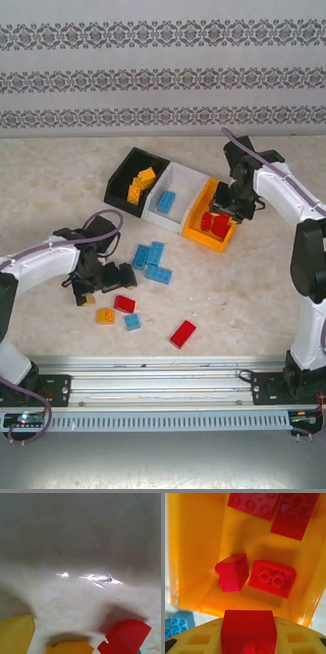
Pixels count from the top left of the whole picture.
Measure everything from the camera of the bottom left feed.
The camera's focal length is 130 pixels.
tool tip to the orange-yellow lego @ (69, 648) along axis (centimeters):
0.5
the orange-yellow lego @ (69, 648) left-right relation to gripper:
left
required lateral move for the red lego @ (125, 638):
right
